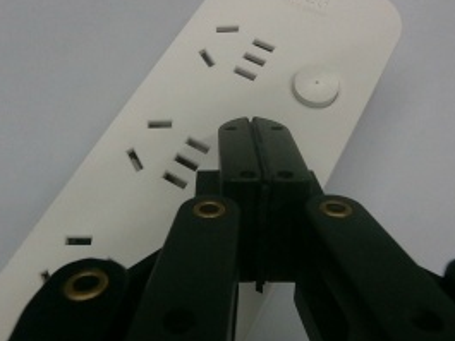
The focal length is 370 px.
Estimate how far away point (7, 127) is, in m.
0.156
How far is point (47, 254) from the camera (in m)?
0.103
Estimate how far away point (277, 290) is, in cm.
12.5
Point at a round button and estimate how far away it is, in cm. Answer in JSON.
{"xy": [316, 79], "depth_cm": 11.7}
